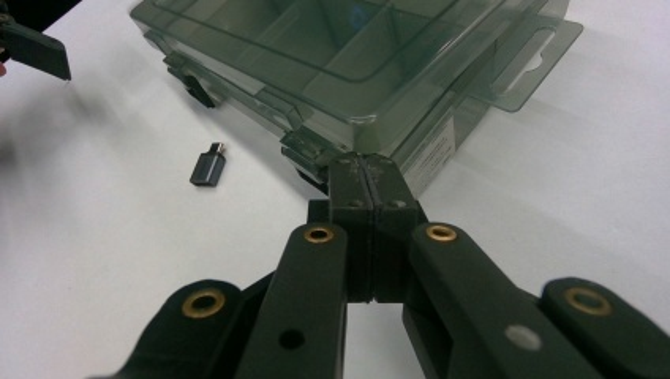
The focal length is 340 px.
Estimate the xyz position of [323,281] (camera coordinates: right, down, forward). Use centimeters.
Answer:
(-0.2, 1.7, 6.1)

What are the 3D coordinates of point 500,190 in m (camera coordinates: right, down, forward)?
(0.064, 0.000, 0.132)

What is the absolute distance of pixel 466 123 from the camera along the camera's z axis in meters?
0.138

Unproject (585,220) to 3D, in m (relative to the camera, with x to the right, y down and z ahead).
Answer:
(0.086, 0.011, 0.117)

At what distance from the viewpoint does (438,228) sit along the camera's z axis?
76 mm

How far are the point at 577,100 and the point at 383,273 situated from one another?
0.389 feet

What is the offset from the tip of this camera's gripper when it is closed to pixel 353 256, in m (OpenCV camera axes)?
(-0.004, 0.009, -0.031)

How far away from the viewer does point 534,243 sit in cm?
11.9

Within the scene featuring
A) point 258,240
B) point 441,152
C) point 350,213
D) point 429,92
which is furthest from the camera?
point 258,240

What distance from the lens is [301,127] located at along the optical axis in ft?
0.425

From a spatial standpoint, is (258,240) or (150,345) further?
(258,240)

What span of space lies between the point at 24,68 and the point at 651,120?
52.7 cm

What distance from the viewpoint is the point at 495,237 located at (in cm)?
12.4

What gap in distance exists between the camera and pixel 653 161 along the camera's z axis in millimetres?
118

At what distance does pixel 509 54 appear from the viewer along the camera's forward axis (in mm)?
117

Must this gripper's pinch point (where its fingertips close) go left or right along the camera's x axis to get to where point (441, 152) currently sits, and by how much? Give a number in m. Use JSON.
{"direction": "right", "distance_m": 0.033}

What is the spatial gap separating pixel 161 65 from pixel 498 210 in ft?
0.863

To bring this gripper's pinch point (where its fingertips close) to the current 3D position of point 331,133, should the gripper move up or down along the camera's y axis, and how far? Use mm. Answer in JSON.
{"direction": "up", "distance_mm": 24}

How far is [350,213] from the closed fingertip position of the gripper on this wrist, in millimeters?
34

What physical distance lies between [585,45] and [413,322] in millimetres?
151

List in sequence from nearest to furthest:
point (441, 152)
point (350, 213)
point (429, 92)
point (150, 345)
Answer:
point (150, 345)
point (350, 213)
point (429, 92)
point (441, 152)

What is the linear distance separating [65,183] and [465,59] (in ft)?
0.867

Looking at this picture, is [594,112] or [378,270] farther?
[594,112]

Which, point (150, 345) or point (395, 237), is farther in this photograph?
point (395, 237)

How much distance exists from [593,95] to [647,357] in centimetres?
12.5

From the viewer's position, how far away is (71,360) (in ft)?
0.535

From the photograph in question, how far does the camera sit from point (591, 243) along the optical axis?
0.370 feet
